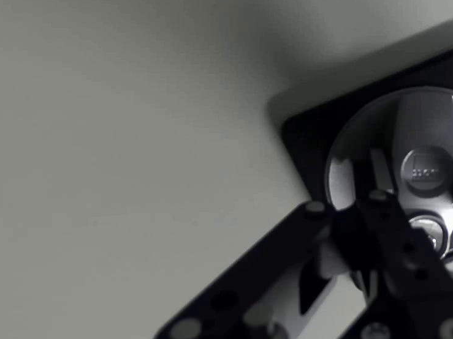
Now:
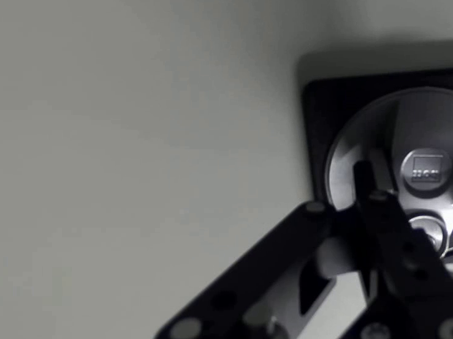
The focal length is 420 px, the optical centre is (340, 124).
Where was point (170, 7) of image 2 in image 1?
[136, 96]
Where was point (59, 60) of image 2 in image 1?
[56, 173]
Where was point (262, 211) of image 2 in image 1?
hidden
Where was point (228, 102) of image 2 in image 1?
[217, 164]
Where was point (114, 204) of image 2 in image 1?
[147, 287]
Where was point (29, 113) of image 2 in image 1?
[47, 228]
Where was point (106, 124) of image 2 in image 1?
[116, 217]
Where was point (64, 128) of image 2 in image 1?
[81, 232]
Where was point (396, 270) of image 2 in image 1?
on the gripper
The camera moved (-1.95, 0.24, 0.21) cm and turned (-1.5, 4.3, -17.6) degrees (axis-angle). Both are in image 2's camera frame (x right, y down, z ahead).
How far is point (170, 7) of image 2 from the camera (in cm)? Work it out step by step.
In image 1: (136, 96)
Lens distortion: small
Without the rotation = (136, 96) rotated by (1.5, -4.3, 17.6) degrees = (116, 16)
Parallax in x = 116 - 170 = -54 px
Pixels from centre = 116 - 340 = -224 px
Depth = (focal length * move right - pixels from centre * move ahead) / parallax = (420 * (-1.95) - (-224) * 0.21) / (-54) = (-819 - (-47.04)) / (-54) = -771.96 / (-54) = 14.3 cm
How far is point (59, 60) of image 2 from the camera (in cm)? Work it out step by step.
In image 1: (56, 173)
Lens distortion: small
Without the rotation = (56, 173) rotated by (1.5, -4.3, 17.6) degrees = (8, 66)
Parallax in x = 8 - 59 = -51 px
Pixels from centre = 8 - 340 = -332 px
Depth = (focal length * move right - pixels from centre * move ahead) / parallax = (420 * (-1.95) - (-332) * 0.21) / (-51) = (-819 - (-69.72)) / (-51) = -749.28 / (-51) = 14.7 cm
